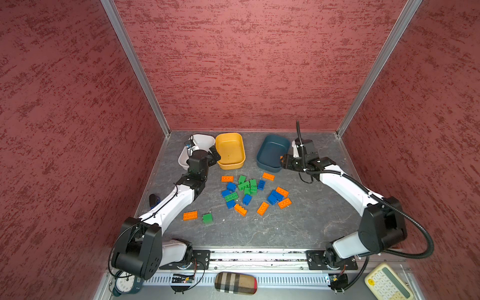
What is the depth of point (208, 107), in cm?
111.9
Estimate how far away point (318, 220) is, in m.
0.87
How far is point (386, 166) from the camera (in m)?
0.87
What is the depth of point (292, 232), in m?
0.83
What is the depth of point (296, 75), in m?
0.95
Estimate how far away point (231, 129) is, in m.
1.27
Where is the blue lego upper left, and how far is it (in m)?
(231, 186), 0.959 m
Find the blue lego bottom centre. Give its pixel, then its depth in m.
(246, 199), 0.931 m
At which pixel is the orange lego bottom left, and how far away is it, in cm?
(239, 209), 87.2 cm
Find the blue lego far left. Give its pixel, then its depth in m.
(225, 193), 0.940 m
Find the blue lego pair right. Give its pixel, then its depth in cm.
(274, 197), 91.3 cm
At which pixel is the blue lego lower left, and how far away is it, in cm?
(230, 205), 90.9 cm
